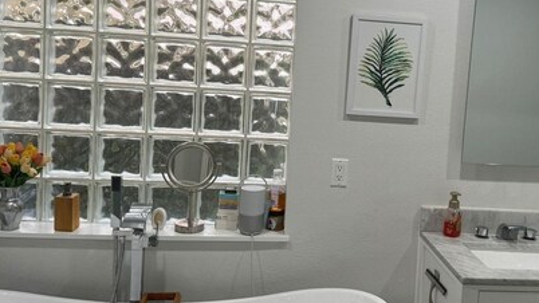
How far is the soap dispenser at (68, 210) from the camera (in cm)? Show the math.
Edge pixels: (66, 182), (66, 232)
Real span ~ 20.4 cm
Span in the image = 232 - 182 = 50 px
Focal length ~ 550 px
Depth = focal length * real span / span in the image = 550 * 20.4 / 50 = 224.4 cm
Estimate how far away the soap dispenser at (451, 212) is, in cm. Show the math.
Edge pixels: (455, 190), (451, 238)
Real span ~ 20.1 cm
Span in the image = sqrt((455 - 451)**2 + (238 - 190)**2) = 48 px
Depth = focal length * real span / span in the image = 550 * 20.1 / 48 = 230.3 cm
